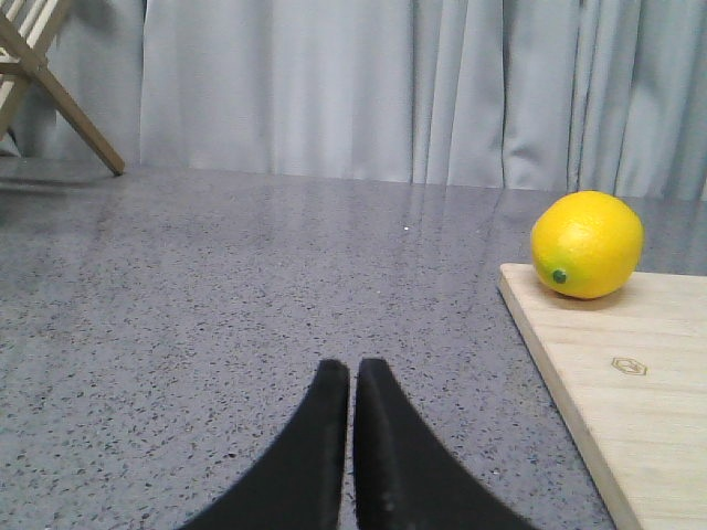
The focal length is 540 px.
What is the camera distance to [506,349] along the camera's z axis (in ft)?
1.095

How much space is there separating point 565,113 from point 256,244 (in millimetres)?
439

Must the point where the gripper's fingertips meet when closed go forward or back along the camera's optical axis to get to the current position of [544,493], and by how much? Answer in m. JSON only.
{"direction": "forward", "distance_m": 0.111}

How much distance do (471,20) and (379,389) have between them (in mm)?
642

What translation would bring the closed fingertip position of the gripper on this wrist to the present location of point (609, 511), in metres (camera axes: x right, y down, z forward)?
(0.102, 0.074, 0.103)

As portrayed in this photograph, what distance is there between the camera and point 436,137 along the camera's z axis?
28.16 inches

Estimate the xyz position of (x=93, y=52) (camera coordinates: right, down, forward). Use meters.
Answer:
(-0.329, -0.241, 0.694)

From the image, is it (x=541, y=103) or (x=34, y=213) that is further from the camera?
(x=541, y=103)

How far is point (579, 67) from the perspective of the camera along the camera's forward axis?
2.189ft

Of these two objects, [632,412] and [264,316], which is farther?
[264,316]

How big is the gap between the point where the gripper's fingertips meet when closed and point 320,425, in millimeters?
32

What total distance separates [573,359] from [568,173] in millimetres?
484

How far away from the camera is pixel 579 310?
0.349m

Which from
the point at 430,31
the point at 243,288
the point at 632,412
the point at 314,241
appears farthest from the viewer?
the point at 430,31

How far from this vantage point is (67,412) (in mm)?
260

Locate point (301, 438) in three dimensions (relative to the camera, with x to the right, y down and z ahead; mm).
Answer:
(-8, 29, 81)

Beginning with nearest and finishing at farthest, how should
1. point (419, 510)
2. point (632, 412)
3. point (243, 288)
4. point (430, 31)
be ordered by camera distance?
point (419, 510)
point (632, 412)
point (243, 288)
point (430, 31)

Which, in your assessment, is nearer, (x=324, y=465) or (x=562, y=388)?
(x=324, y=465)

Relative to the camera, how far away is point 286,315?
0.362m

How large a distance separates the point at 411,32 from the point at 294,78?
0.532 feet

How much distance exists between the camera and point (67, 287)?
1.263ft

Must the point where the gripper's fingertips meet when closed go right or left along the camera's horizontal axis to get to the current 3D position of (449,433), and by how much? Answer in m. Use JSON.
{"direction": "right", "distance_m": 0.045}

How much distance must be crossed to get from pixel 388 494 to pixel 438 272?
38.0 centimetres

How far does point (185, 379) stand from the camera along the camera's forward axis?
28.9 centimetres

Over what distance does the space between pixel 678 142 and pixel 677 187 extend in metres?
0.060

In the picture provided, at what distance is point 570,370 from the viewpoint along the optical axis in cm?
28.3

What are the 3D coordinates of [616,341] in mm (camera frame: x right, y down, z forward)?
(150, 56, 314)
